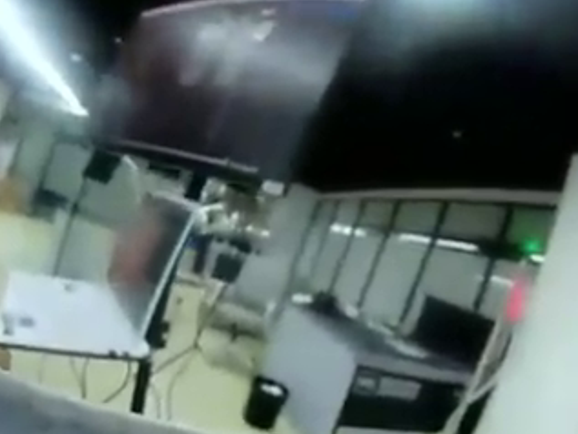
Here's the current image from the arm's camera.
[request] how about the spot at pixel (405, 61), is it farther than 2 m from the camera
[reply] yep
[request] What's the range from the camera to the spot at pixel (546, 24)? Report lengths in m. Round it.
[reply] roughly 1.6 m
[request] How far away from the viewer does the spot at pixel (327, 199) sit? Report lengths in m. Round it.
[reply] roughly 5.9 m
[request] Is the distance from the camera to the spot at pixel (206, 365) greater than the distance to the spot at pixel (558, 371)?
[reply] yep
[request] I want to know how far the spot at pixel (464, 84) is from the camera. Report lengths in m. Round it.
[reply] roughly 2.6 m
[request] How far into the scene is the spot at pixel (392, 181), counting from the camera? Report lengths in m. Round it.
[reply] roughly 5.2 m
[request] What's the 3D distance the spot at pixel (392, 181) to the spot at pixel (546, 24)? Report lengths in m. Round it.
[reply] roughly 3.6 m
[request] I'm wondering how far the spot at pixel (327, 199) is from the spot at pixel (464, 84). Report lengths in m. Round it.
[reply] roughly 3.4 m
